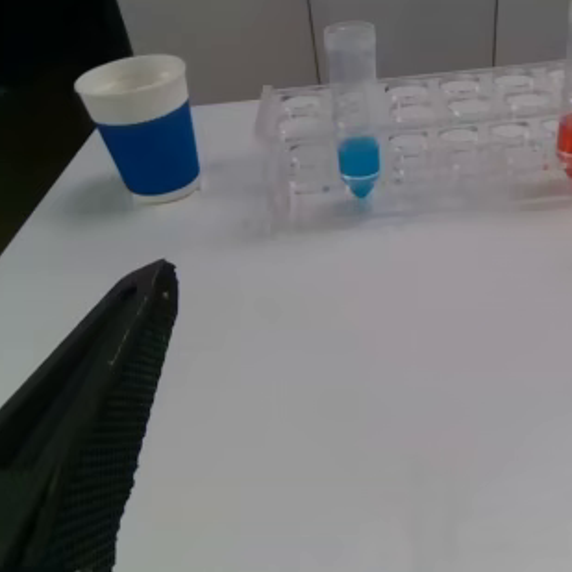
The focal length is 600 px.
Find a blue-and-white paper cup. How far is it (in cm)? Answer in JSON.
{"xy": [156, 115], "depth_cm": 41.6}
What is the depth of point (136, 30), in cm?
109.1
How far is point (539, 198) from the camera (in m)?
0.413
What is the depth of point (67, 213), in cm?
46.8
